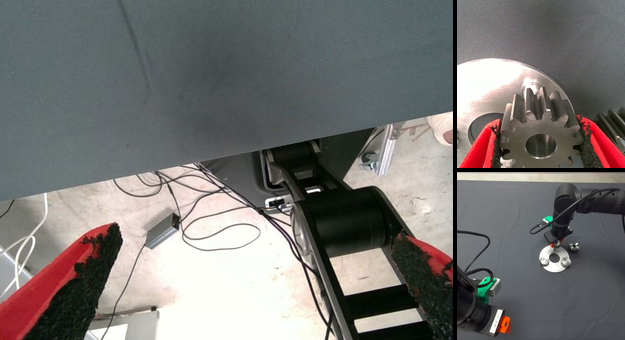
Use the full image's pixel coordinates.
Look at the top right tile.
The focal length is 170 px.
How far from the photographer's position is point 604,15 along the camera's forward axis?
0.387 ft

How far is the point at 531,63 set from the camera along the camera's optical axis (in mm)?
125

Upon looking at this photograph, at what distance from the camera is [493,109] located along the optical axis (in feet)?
0.426

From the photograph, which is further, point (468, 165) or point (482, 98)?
point (482, 98)

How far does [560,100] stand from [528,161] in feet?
0.114

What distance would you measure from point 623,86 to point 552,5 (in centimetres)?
9.0

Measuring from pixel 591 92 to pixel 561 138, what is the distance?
7.4 cm

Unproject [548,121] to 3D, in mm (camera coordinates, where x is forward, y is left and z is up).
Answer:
(76, -3, -17)

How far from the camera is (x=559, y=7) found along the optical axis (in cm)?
11.1

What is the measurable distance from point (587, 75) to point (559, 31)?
1.68 inches

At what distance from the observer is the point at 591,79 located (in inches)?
5.46

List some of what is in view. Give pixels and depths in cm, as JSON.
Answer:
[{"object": "plate", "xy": [474, 93], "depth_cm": 12.2}, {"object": "smaller gear", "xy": [541, 138], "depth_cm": 9.0}]

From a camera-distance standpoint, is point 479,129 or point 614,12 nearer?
point 614,12

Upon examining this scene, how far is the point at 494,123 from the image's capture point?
8.3cm

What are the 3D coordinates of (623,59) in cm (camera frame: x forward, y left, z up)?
(13.5, -6.4, 1.9)

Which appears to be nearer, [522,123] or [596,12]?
[522,123]

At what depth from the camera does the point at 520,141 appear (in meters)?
0.079

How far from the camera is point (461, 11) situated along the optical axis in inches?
4.06
